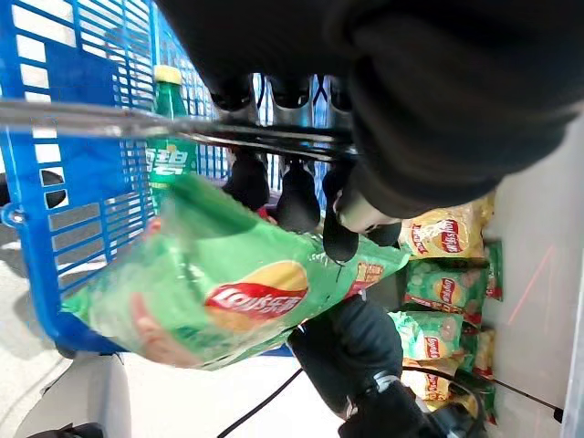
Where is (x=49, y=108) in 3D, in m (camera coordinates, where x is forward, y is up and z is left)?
(0.160, 0.071, 0.139)

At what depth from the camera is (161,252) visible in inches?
3.89

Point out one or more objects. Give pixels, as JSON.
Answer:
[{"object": "green bottle", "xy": [167, 136]}, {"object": "metal handle", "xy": [137, 121]}]

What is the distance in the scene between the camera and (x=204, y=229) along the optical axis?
100mm

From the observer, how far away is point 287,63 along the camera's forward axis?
0.067 meters

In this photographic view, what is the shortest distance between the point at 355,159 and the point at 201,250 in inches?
2.76

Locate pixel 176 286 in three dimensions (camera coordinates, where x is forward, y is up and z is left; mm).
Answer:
(99, -18, 42)

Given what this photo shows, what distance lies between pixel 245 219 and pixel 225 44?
5.4cm

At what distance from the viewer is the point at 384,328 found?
0.211 meters

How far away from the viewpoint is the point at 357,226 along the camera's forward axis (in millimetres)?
102

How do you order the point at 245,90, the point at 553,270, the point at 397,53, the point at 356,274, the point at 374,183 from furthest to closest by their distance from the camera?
the point at 553,270 > the point at 356,274 > the point at 245,90 > the point at 374,183 > the point at 397,53

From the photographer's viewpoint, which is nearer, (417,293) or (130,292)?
(130,292)

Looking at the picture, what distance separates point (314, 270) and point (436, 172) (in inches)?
2.99

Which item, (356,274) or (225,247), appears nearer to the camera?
(225,247)

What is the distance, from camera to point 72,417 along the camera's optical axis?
0.822ft

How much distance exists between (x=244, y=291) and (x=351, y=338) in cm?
13.2

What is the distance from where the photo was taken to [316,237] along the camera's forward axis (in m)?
0.132

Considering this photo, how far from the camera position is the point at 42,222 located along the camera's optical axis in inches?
8.85
